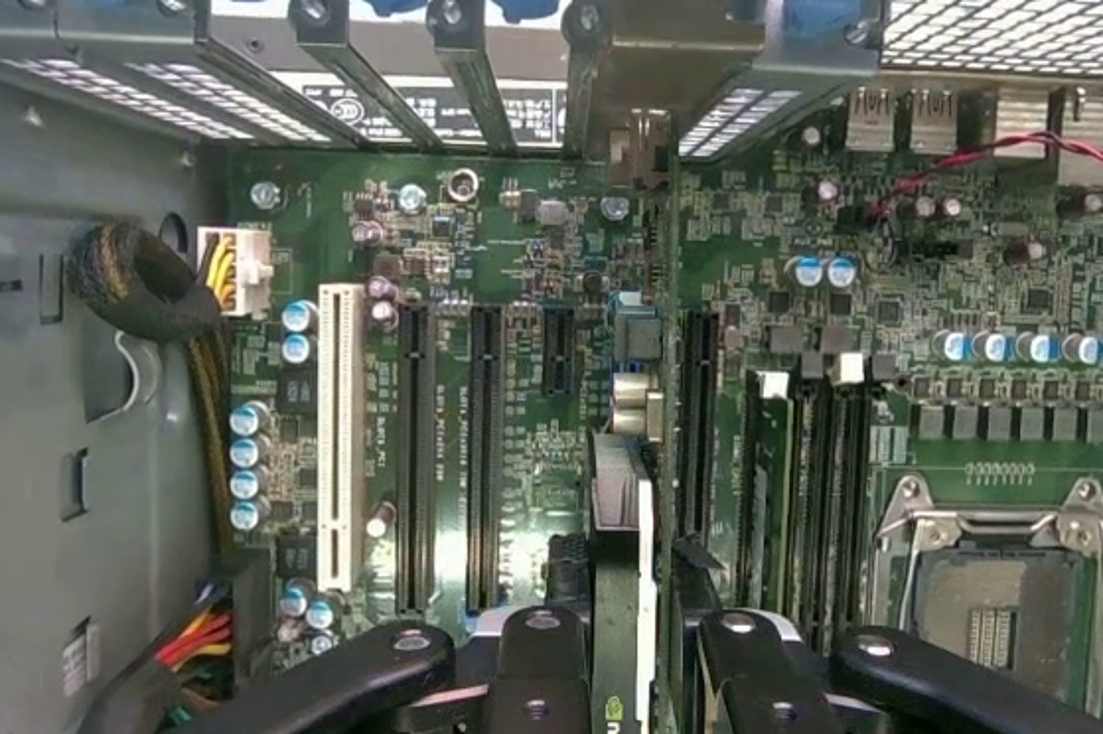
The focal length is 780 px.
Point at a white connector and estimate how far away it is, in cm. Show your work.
Location: (247, 271)
Opposite edges: (235, 227), (235, 316)
Size in pixels = 316 - 227 = 89 px
Physical size ≈ 2.3 cm
Depth = focal length * physical size / size in pixels = 780 * 2.3 / 89 = 20.2 cm
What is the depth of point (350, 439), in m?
0.216
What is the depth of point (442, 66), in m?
0.128
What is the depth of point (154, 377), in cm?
18.7
